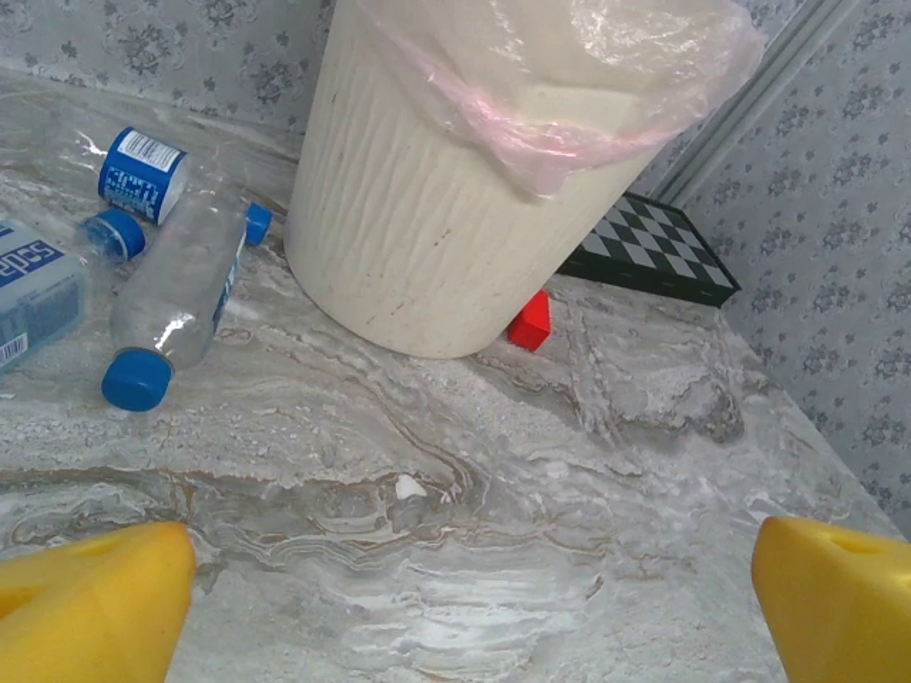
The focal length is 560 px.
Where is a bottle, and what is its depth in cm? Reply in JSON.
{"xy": [168, 309], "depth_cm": 31.5}
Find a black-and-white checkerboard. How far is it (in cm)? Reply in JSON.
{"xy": [636, 234], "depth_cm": 74.1}
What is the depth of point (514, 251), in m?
0.376
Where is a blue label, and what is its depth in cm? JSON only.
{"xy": [20, 262], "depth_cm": 28.7}
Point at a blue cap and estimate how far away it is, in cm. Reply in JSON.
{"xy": [137, 377], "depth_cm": 29.1}
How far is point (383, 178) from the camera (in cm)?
34.7
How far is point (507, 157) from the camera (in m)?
0.306
